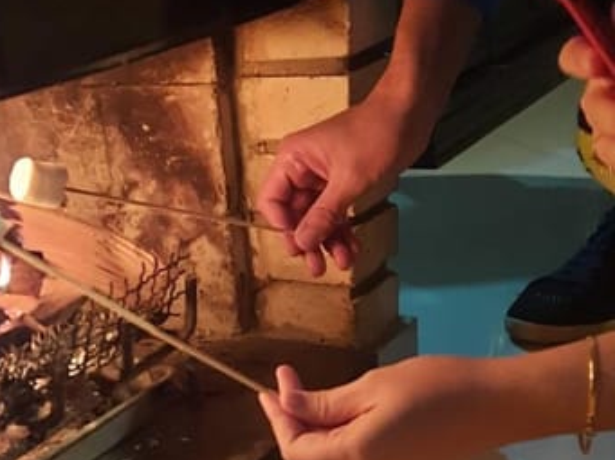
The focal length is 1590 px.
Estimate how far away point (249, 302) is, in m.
1.362
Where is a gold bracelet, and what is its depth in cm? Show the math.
Position in the image: (592, 397)
Edge pixels: (587, 453), (596, 338)
Apparent span = √((596 - 587)² + (453 - 338)²) = 115 px
Physical span ≈ 6.7 cm
Distance = focal length · physical span / apparent span = 1590 · 6.7 / 115 = 92.6 cm
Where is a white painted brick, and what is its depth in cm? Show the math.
Position in the image: (320, 31)
Edge pixels: (240, 60), (394, 2)
Apparent span = √((394 - 240)² + (60 - 2)²) = 165 px
Physical span ≈ 13.0 cm
Distance = focal length · physical span / apparent span = 1590 · 13.0 / 165 = 125.3 cm
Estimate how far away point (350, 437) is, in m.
0.904
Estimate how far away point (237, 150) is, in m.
1.304
